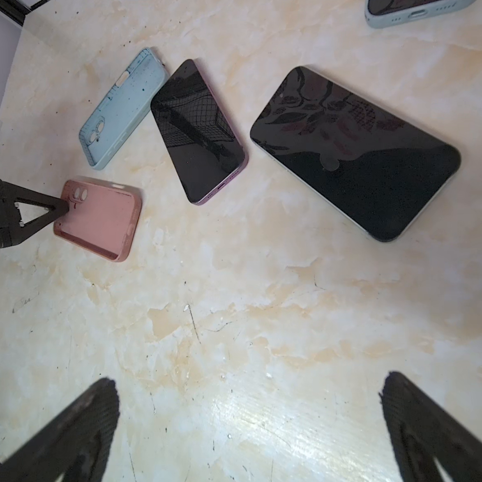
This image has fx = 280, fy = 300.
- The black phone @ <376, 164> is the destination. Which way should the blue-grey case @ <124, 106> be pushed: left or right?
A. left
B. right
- B
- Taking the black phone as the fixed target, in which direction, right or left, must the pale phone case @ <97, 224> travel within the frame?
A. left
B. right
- B
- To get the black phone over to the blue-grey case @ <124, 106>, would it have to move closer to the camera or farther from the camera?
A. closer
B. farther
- B
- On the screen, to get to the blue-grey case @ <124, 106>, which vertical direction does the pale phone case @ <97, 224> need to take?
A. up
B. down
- A
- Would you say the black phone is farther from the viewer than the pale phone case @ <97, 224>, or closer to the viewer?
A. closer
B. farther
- A
